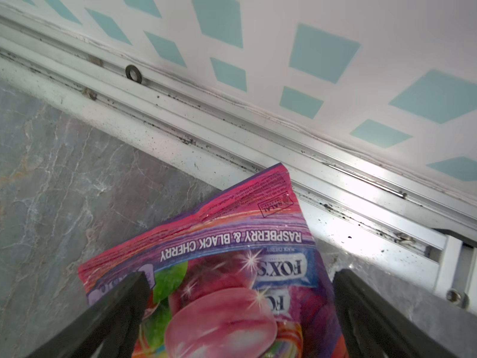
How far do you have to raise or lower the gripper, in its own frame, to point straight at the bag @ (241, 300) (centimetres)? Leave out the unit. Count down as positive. 1.0
